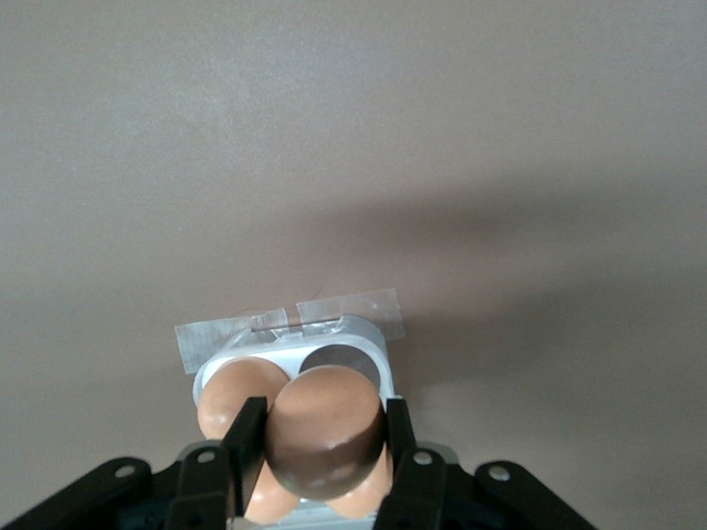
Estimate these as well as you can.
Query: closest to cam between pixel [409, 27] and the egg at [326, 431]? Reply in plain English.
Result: The egg at [326, 431] sits closer.
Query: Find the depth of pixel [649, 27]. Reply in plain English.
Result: Estimated at 200 millimeters.
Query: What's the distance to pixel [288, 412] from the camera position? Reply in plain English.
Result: 141 millimeters from the camera.
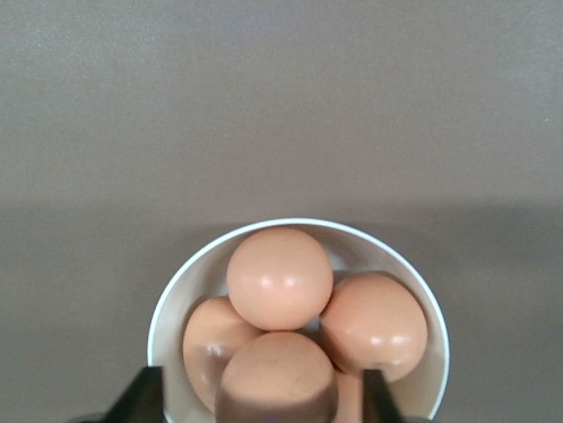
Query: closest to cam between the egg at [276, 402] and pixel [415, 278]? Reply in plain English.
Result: The egg at [276, 402] sits closer.
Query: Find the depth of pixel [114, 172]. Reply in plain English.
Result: Estimated at 204 millimeters.
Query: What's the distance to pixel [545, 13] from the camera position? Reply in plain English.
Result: 183 millimeters from the camera.
